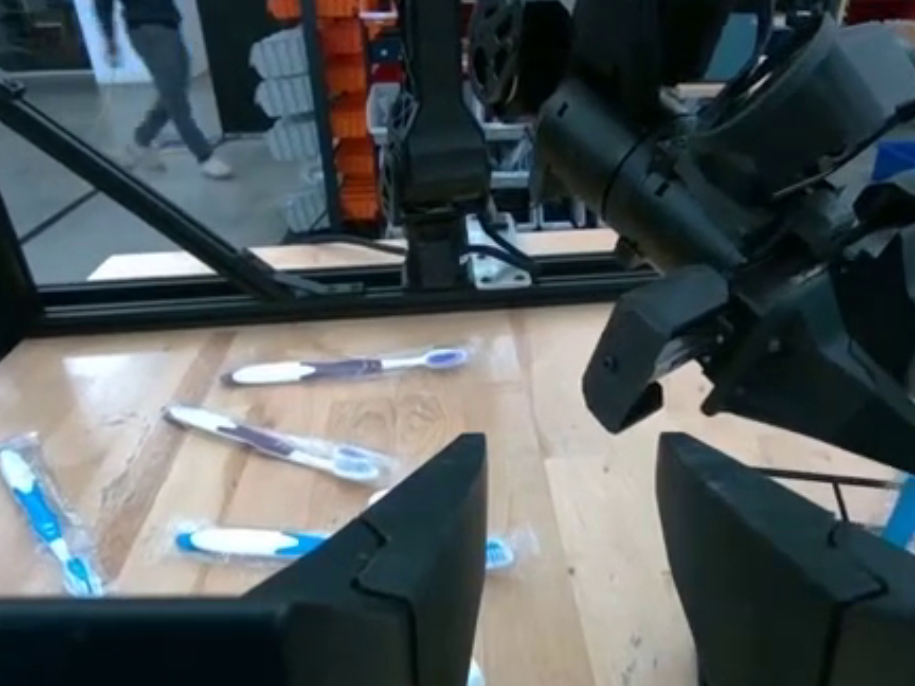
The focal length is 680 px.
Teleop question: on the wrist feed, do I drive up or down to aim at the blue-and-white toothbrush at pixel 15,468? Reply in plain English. Judging by the wrist camera, the tool tip reaches alignment with the blue-and-white toothbrush at pixel 15,468 by moving down.
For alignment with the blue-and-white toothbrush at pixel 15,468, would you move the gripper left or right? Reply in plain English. In this image, the blue-and-white toothbrush at pixel 15,468 sits on the gripper's left.
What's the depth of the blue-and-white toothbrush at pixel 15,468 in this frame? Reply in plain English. Along the camera's viewing axis, the blue-and-white toothbrush at pixel 15,468 is 419 mm out.
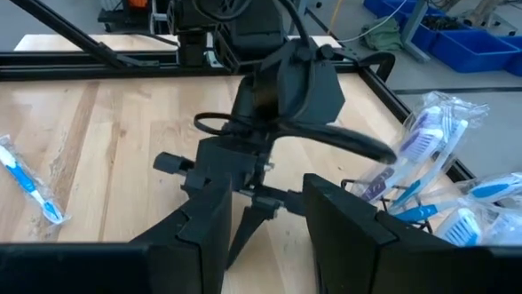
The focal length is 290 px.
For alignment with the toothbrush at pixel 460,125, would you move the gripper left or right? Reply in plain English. In this image, the toothbrush at pixel 460,125 sits on the gripper's right.
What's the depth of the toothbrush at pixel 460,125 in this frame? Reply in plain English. Along the camera's viewing axis, the toothbrush at pixel 460,125 is 207 mm out.
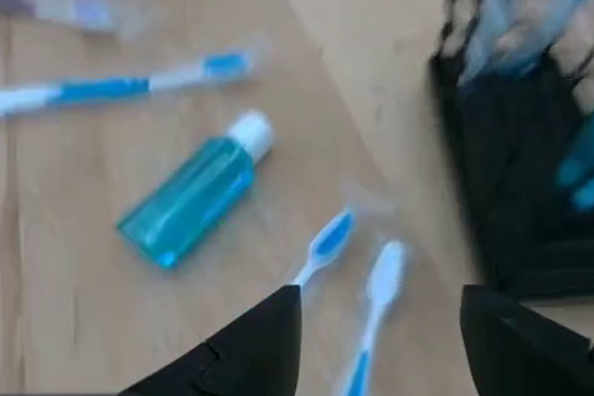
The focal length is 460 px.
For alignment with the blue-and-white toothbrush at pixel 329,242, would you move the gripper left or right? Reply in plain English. In this image, the blue-and-white toothbrush at pixel 329,242 sits on the gripper's left.
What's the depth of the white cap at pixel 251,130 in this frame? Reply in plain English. Along the camera's viewing axis, the white cap at pixel 251,130 is 237 mm out.
